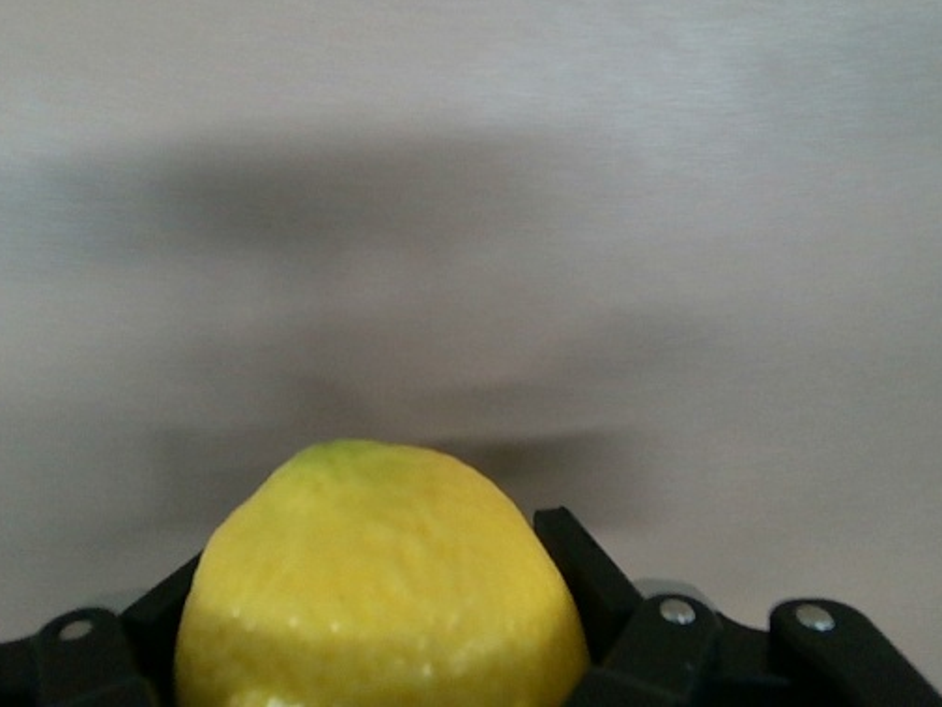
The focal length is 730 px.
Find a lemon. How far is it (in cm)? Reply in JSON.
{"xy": [376, 577], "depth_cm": 10.4}
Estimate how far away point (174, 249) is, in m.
0.18
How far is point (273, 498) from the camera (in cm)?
11.9
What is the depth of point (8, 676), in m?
0.10
